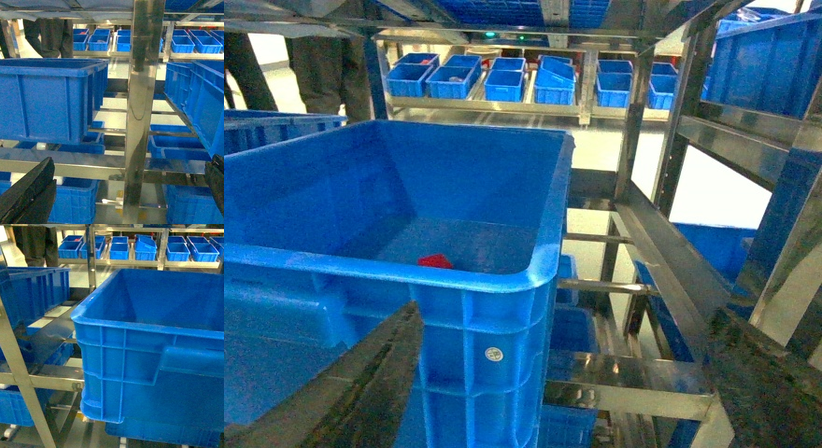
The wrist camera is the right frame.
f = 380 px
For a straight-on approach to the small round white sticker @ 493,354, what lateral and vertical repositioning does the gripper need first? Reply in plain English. The planar move that aligns the end effector with the small round white sticker @ 493,354 is 0.030 metres left and 0.093 metres down.
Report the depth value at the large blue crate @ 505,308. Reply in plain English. The depth at the large blue crate @ 505,308 is 0.193 metres.
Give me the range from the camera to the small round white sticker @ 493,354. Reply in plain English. The photo places the small round white sticker @ 493,354 at a depth of 0.208 metres.
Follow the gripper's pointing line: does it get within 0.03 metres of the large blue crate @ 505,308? no
